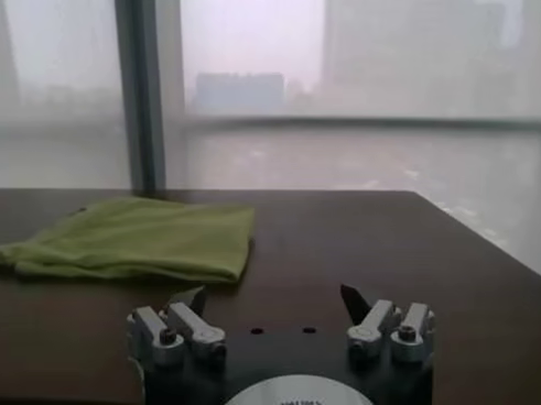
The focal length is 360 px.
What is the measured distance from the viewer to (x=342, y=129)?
96.0cm

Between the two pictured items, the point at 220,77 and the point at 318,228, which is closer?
the point at 318,228

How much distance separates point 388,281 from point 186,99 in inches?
29.05

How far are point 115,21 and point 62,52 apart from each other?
15.9 cm

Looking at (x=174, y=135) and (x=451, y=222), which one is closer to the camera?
(x=451, y=222)

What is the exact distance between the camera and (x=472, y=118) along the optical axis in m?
0.94

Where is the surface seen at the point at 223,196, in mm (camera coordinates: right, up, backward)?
(-98, 12, -742)

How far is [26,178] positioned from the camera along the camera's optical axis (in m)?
0.98

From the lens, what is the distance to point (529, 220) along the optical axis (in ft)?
3.27

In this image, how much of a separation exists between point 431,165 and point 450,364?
2.551 feet

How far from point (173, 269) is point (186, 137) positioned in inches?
24.66

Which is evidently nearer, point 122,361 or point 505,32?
point 122,361

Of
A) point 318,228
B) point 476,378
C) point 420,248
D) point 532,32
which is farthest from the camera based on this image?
point 532,32

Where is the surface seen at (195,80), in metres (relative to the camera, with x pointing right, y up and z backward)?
(-0.196, 0.316, -0.941)

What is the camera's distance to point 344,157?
0.97 meters

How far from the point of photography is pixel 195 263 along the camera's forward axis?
1.347ft

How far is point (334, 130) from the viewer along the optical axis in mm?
961

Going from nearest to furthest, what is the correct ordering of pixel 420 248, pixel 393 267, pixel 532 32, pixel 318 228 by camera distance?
pixel 393 267, pixel 420 248, pixel 318 228, pixel 532 32

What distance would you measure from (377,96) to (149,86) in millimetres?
591

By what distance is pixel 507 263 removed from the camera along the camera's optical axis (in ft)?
1.50

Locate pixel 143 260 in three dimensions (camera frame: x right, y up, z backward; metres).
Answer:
(-0.148, -0.067, -0.416)

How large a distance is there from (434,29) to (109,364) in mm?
992

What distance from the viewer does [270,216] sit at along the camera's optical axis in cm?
62.5
